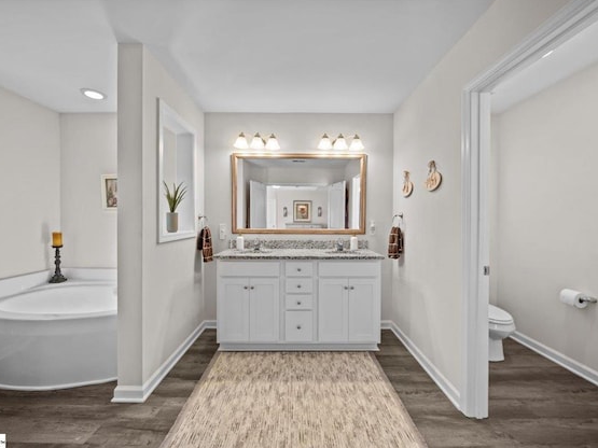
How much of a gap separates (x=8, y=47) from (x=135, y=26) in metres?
0.99

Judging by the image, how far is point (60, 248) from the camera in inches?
144

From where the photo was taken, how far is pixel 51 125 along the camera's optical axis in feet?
11.6

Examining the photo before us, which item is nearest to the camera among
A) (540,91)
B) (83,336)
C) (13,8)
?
(13,8)

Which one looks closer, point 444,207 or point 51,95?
point 444,207

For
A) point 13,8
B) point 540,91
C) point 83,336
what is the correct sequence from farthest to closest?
point 540,91 > point 83,336 > point 13,8

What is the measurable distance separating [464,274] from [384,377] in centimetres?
106

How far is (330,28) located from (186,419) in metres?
2.48

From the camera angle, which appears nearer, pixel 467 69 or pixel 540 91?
pixel 467 69

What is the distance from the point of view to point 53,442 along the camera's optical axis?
1849mm

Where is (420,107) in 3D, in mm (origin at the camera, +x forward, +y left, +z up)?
(2925, -1029, 988)

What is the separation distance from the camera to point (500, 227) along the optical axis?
365 centimetres

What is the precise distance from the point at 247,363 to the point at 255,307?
1.56 feet

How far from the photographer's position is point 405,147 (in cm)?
334

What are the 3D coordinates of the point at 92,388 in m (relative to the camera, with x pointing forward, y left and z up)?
(2.42, 1.45, -1.15)

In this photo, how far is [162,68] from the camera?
2.56m

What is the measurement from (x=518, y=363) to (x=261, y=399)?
7.01 feet

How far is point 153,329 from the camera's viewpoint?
2.46 metres

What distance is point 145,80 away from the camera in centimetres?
230

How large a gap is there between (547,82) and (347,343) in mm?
2814

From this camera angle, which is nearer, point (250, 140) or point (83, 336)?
point (83, 336)

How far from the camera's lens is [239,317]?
3.12 meters

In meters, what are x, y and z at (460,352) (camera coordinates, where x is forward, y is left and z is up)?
(2.18, -1.01, -0.81)
